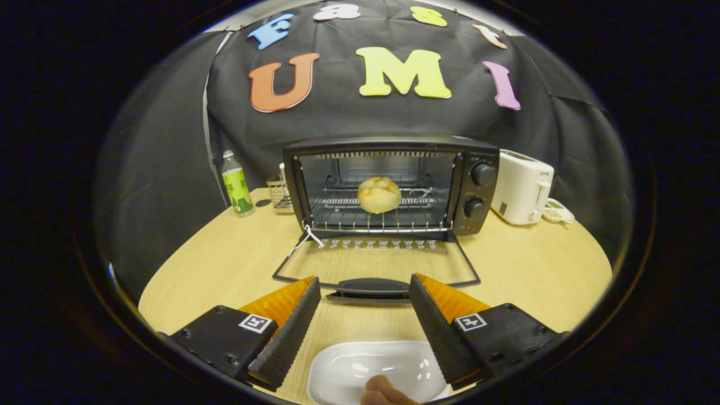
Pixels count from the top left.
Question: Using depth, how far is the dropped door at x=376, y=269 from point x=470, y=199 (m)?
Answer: 0.187m.

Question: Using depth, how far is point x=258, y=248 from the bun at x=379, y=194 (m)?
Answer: 0.258m.

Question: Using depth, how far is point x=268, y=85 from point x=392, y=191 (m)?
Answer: 0.729m.

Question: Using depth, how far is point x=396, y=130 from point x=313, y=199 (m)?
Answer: 0.432m.

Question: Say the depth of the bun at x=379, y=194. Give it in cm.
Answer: 26.4cm.

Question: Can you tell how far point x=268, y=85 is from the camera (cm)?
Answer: 49.4cm.

